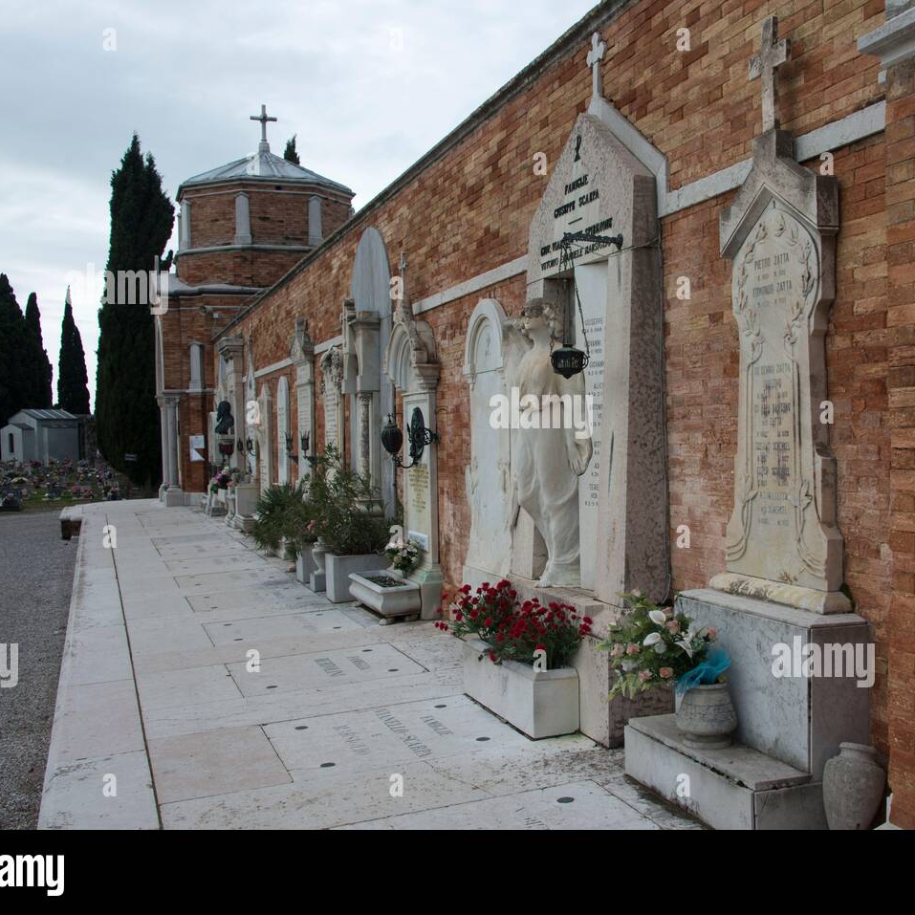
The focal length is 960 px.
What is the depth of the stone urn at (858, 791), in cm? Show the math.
Opposite edges: (854, 742), (854, 829)
Actual size ≈ 36.7 cm
Size in the image = 829 - 742 = 87 px
Distance = focal length · actual size / size in the image = 960 · 36.7 / 87 = 405.0 cm
